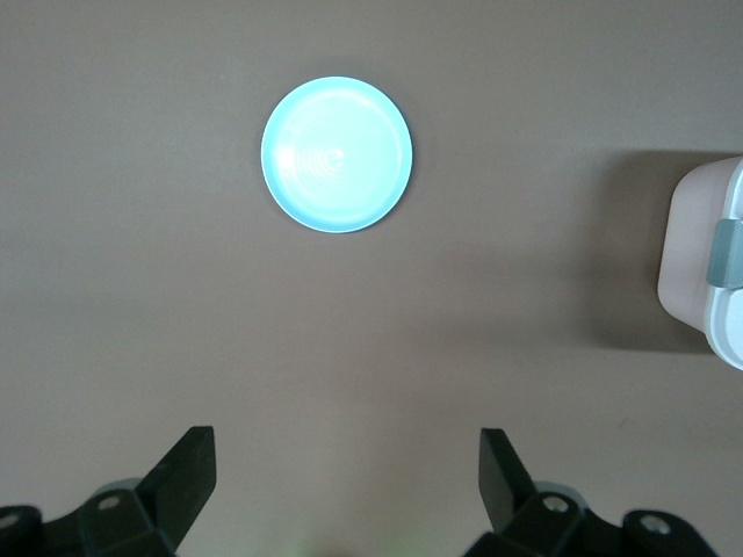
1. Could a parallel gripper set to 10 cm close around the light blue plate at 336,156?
nope
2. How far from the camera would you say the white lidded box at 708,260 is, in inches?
Roughly 18.2 in from the viewpoint.
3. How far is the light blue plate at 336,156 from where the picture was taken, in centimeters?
56.0 cm or so.
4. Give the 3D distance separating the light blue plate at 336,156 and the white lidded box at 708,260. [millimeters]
approx 429 mm
